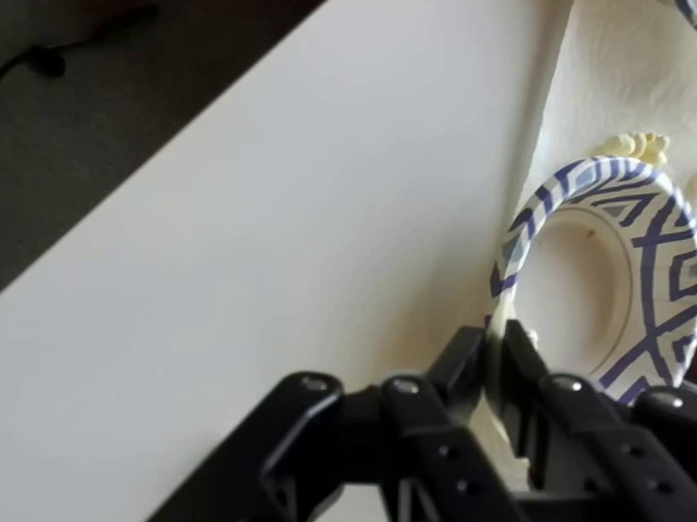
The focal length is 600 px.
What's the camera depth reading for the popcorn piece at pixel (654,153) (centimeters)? 33.0cm
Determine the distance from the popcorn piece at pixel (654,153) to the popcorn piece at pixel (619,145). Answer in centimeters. 2.7cm
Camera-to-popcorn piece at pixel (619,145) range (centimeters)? 31.8cm
